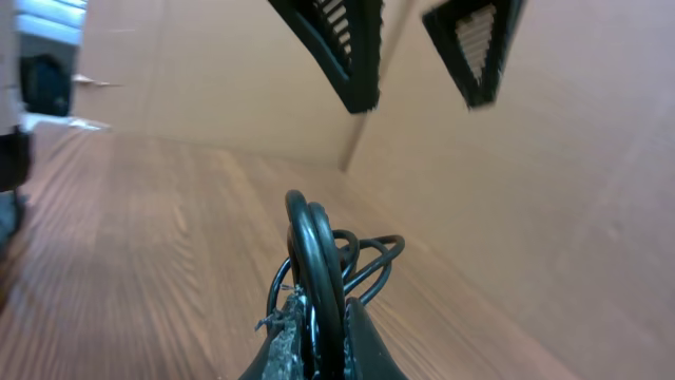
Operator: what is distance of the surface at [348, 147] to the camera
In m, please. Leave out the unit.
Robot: 1.16
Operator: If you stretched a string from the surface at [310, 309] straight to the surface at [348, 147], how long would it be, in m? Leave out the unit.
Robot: 1.09
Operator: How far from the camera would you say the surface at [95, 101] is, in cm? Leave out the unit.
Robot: 78
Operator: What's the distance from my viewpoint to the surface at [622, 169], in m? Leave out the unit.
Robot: 0.53
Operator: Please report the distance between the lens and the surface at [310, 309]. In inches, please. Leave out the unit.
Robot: 3
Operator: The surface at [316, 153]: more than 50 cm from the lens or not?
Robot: yep
